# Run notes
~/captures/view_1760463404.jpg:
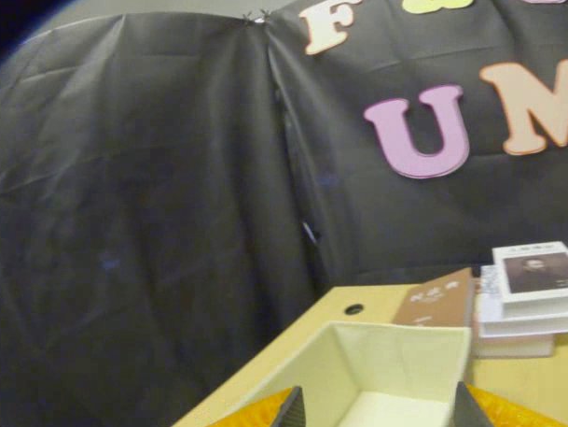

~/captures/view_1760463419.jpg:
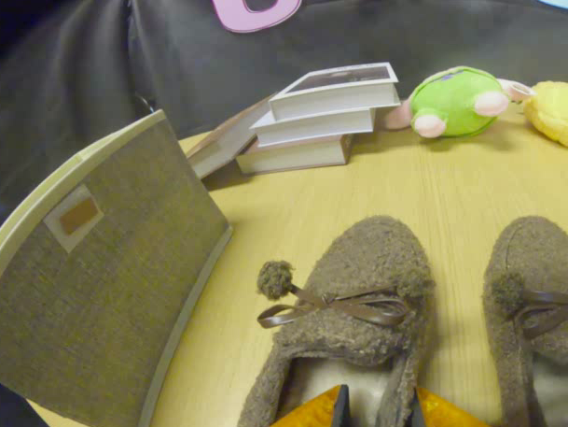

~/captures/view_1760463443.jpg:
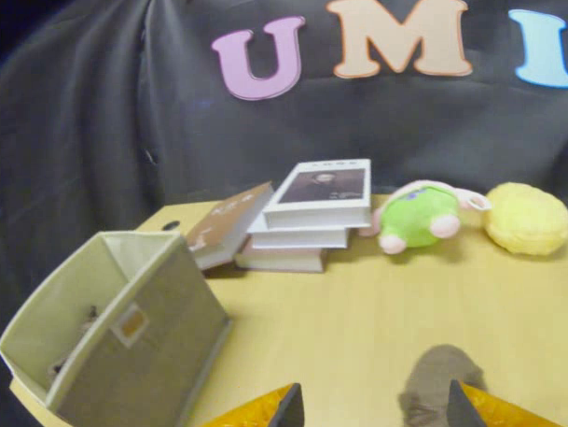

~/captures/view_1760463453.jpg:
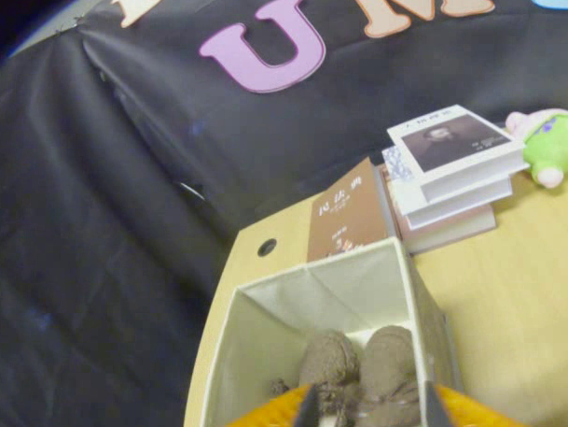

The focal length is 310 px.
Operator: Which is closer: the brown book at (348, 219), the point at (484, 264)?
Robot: point at (484, 264)
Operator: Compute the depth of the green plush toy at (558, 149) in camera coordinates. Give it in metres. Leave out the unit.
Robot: 0.314
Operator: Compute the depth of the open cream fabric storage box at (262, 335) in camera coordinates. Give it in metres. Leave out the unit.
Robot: 0.313
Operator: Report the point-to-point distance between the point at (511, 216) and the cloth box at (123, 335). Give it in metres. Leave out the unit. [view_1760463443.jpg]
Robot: 0.576
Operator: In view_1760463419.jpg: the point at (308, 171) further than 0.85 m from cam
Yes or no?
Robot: no
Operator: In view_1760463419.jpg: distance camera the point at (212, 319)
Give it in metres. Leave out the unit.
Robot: 0.263
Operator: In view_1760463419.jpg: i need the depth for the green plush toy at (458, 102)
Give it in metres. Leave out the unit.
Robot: 0.337
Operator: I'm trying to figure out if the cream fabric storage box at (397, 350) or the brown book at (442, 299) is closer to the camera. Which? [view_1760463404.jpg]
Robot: cream fabric storage box
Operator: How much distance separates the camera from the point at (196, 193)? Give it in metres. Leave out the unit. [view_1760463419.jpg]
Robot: 0.314
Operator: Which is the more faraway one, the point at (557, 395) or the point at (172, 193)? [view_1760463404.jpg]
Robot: point at (172, 193)
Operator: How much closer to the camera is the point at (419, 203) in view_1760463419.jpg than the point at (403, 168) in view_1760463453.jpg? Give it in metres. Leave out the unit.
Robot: 0.204
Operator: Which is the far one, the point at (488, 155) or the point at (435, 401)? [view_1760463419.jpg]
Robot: point at (488, 155)
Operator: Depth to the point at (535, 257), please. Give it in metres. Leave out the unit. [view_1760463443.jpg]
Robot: 0.388
